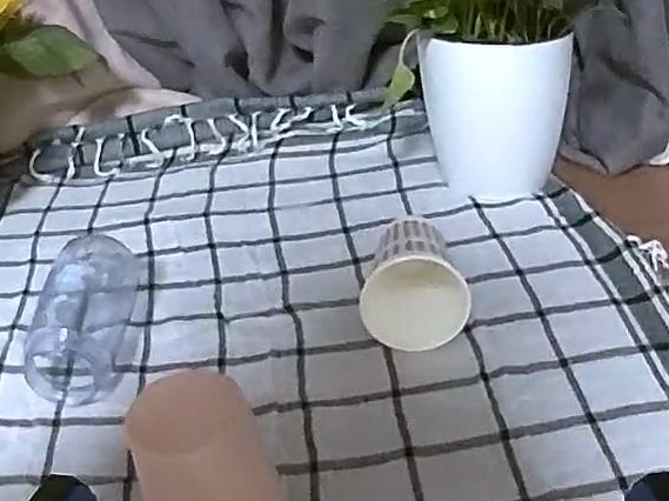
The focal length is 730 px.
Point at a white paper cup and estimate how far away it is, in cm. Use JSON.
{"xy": [417, 301], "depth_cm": 48.7}
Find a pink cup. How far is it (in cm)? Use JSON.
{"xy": [208, 476], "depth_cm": 31.3}
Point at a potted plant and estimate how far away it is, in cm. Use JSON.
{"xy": [496, 9], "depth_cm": 58.9}
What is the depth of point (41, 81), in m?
0.728
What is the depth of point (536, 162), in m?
0.646
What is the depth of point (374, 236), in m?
0.625
